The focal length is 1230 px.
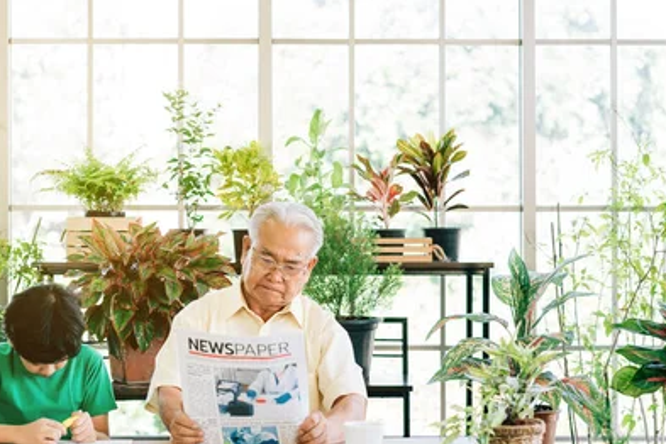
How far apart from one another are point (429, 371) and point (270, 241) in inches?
72.6

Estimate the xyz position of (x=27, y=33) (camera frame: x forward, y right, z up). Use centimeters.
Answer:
(503, -126, 78)

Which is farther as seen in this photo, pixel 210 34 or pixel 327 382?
pixel 210 34

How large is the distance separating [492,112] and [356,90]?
575 millimetres

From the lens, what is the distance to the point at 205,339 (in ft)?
10.1

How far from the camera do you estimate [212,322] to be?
3.65 meters

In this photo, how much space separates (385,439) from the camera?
11.0 ft

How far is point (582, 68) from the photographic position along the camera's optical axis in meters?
5.18

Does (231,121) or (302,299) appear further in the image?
(231,121)

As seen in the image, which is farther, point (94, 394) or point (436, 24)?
point (436, 24)

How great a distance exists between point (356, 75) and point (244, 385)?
7.48ft

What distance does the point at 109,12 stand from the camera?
16.6 feet

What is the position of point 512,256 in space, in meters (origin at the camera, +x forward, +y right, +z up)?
(4.10, 0.59, -0.11)

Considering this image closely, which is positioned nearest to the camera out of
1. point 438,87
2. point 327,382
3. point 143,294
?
point 327,382

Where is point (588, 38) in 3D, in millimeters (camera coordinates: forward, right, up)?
(5184, 1063, 766)

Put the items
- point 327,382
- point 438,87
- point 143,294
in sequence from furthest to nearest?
point 438,87 > point 143,294 > point 327,382

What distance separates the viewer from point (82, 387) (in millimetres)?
3616

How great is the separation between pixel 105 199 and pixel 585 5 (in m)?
2.14

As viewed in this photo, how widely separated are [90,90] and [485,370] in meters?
2.64

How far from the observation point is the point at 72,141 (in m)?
5.04

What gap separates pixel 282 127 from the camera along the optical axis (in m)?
5.09

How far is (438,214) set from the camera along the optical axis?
200 inches

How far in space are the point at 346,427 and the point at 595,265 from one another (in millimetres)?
2330
